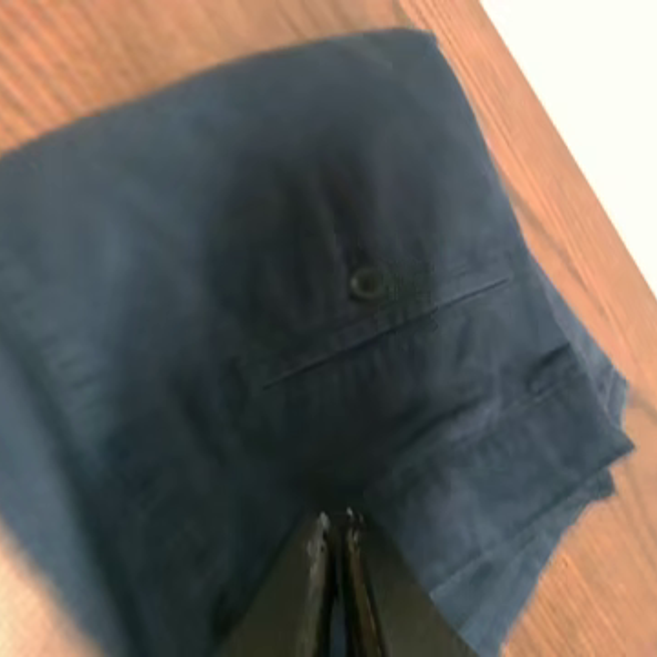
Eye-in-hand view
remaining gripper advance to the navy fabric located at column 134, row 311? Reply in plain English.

Projected onto the approach axis, the distance from the fingertips to the navy fabric located at column 134, row 311 comes to 12 centimetres.

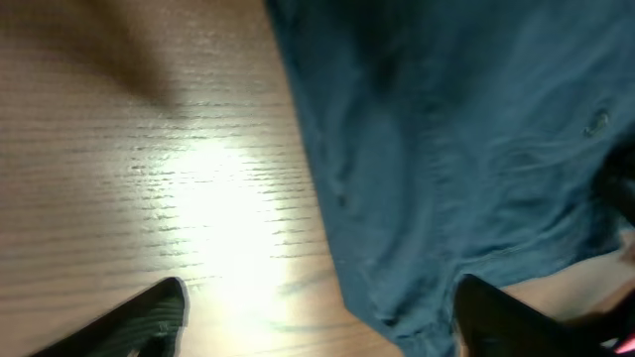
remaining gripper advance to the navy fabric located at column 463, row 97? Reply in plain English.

Projected onto the approach axis, the distance from the fingertips to the navy fabric located at column 463, row 97 comes to 9 centimetres.

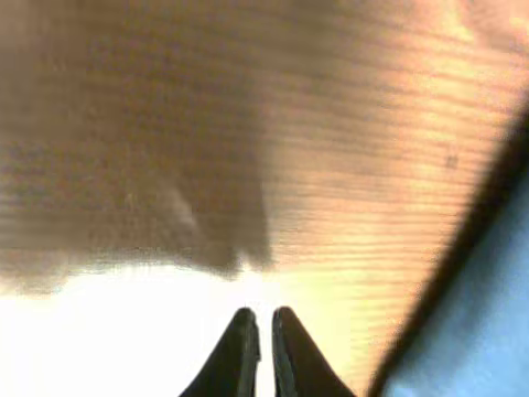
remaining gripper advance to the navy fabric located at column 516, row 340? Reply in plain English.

Projected onto the approach axis, the distance from the fingertips to the navy fabric located at column 516, row 340 comes to 4 centimetres.

